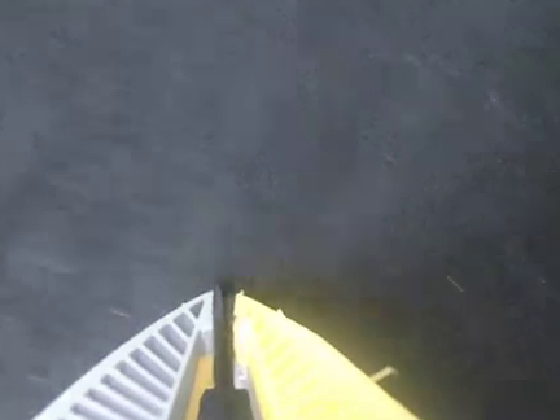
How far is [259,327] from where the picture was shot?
0.114 metres

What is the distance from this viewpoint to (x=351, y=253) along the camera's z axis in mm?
124

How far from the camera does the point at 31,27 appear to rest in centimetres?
12.1

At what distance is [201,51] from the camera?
0.395 ft

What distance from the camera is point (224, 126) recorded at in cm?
12.2

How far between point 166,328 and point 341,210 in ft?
0.140

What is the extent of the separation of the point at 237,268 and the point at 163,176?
2.5 cm

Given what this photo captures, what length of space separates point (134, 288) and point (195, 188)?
2.5cm

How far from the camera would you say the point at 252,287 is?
12.5 centimetres

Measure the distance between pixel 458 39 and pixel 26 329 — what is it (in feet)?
0.357

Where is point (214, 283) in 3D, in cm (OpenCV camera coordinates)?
(-1.4, 1.6, 12.5)

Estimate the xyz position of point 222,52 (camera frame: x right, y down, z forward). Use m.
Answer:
(-0.012, -0.032, 0.120)

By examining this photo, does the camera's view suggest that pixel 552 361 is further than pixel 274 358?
Yes

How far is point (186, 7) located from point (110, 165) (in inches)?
1.40

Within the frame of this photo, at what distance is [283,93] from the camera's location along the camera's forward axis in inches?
4.75

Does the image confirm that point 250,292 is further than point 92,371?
Yes

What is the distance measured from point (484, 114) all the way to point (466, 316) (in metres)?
0.042

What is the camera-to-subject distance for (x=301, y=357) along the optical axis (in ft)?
0.341

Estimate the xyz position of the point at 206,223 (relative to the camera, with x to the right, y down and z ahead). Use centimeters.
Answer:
(-1.5, 0.3, 12.4)

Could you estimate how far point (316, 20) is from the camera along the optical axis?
11.9 cm

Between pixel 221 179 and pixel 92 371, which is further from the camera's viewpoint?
pixel 221 179
